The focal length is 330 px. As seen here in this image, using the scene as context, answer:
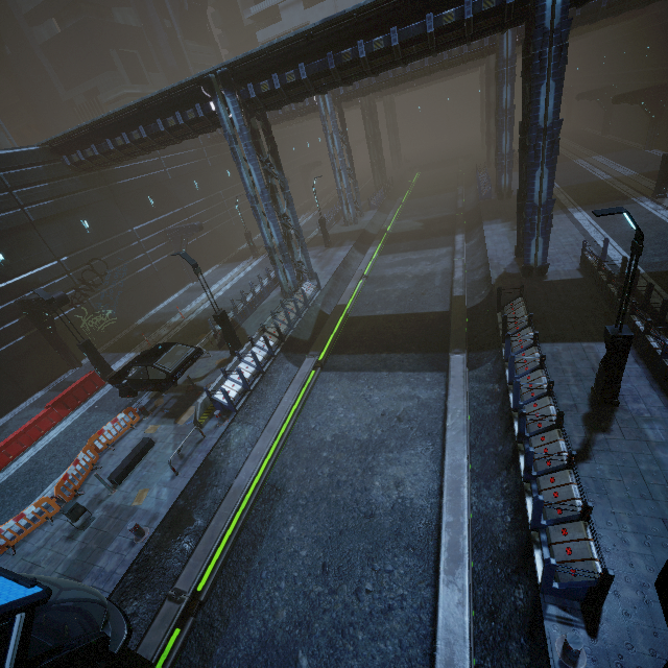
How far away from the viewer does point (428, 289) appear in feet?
67.6

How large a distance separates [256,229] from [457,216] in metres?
23.5

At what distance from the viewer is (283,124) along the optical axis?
145 feet

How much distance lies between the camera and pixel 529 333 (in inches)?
475

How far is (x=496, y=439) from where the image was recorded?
1042 centimetres

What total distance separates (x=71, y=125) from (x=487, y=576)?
6242cm

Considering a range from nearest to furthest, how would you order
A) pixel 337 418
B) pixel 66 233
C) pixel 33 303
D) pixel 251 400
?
1. pixel 337 418
2. pixel 251 400
3. pixel 33 303
4. pixel 66 233

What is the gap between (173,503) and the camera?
10625mm

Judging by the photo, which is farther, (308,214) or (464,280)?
(308,214)

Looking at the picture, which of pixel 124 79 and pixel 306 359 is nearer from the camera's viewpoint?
pixel 306 359

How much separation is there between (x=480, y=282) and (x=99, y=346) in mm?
25265

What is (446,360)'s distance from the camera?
14.7 m

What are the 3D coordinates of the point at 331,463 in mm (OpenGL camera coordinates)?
(-91, -4547, -11688)

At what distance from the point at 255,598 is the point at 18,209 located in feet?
77.4

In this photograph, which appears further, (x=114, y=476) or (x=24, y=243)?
(x=24, y=243)

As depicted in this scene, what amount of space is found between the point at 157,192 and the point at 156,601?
2847 cm

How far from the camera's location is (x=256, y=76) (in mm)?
15227

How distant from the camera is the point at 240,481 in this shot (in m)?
11.1

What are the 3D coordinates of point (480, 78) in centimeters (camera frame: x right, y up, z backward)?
(2059, 3584, -4691)

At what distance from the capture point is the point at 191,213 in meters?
30.9

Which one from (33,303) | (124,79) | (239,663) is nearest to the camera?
(239,663)

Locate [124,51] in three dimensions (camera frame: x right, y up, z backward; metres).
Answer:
(-25.77, 34.76, -41.12)

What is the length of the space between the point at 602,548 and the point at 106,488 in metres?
14.5
